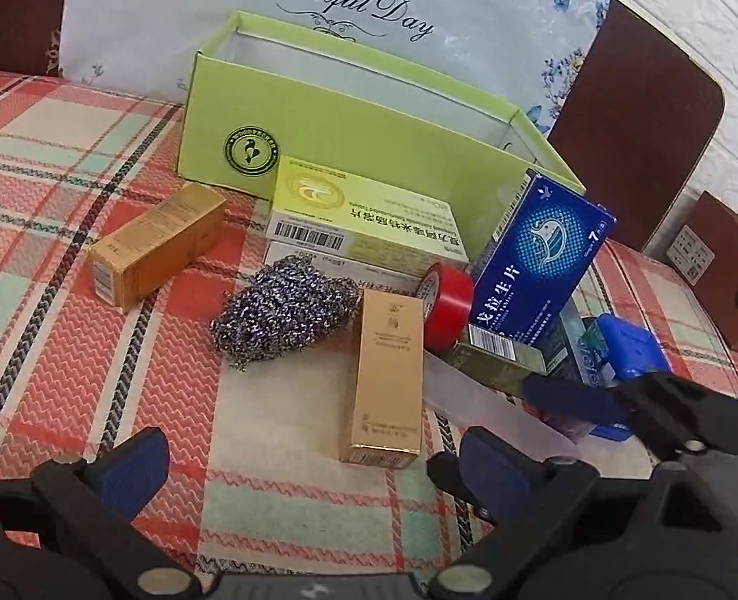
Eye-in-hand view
From where this photo was taken, how far away is the spot at (255, 474) in centimeters? Just the number.
19.3
Find the distance between the spot at (722, 369) and the camera. Use centimeters. Just the number.
44.6
distance the spot at (608, 579) and the spot at (314, 536)
Use centimeters. Just the number.
14.7
Which sits closer to the camera, the spot at (645, 513) or the spot at (314, 536), in this frame?
spot at (645, 513)
